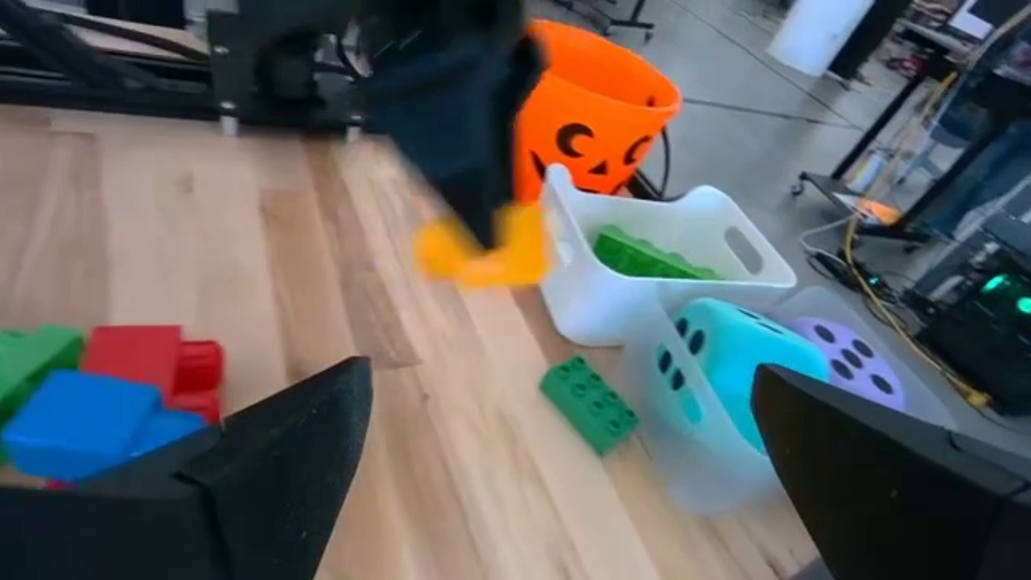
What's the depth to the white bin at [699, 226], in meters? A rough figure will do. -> 0.50 meters
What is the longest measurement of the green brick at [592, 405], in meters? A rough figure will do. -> 0.06 meters
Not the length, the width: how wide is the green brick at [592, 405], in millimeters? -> 35 millimeters
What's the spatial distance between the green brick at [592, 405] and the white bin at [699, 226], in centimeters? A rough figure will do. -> 25 centimeters
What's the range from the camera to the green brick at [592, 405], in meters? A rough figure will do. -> 0.34 meters
